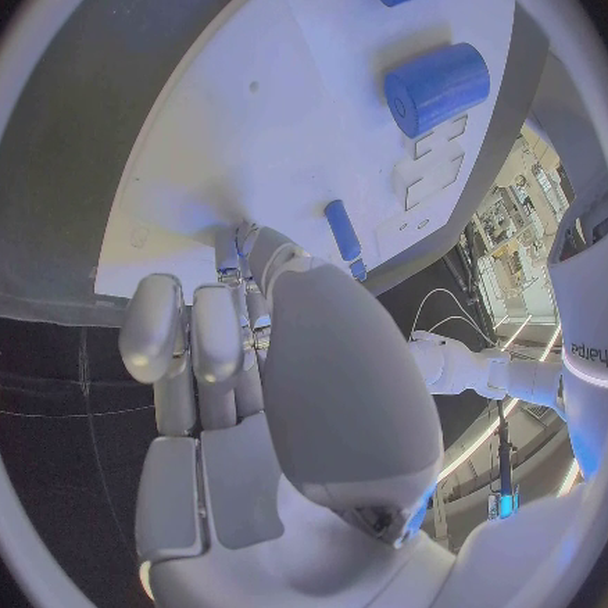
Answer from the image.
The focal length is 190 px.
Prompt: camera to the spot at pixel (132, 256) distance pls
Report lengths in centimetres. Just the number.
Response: 10.8

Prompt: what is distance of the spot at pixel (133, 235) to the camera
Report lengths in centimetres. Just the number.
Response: 9.6

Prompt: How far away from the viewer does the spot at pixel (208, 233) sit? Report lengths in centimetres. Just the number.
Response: 13.2

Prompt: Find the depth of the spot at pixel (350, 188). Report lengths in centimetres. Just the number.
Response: 14.7

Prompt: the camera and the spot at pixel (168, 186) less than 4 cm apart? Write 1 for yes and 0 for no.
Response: 0

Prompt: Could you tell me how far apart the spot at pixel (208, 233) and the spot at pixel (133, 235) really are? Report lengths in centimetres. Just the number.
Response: 5.9

